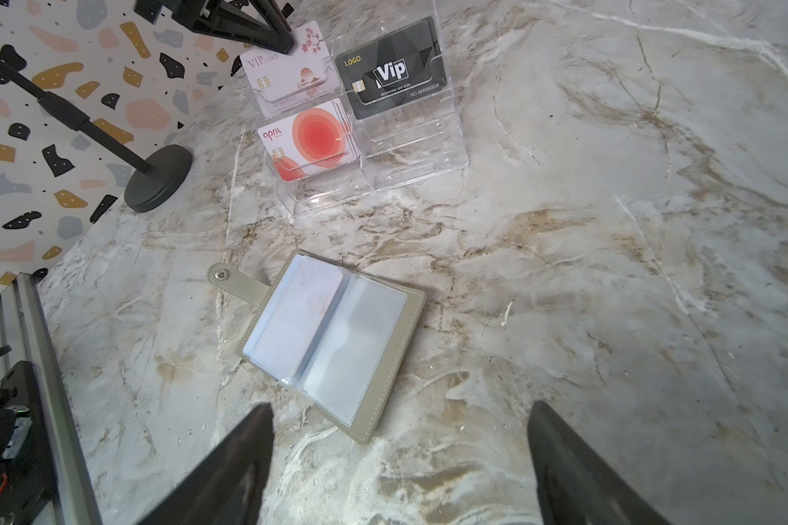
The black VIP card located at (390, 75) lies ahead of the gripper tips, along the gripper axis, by twenty-six centimetres.
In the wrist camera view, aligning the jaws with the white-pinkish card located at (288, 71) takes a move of eleven centimetres left and nine centimetres up.
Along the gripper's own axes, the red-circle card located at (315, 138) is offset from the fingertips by nine centimetres left, three centimetres up and twenty-six centimetres forward.
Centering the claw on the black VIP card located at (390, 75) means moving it one centimetre left and eight centimetres up.
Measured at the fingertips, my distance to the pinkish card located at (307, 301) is twenty centimetres.
